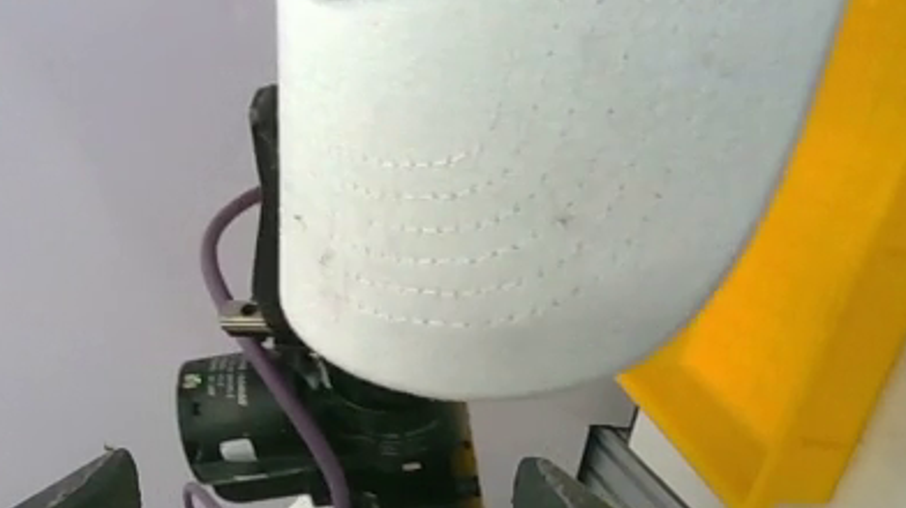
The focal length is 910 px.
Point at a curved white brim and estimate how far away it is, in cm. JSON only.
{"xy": [535, 144], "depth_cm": 15.0}
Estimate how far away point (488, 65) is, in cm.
14.7
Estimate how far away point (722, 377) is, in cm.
72.1
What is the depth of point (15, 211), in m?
0.75
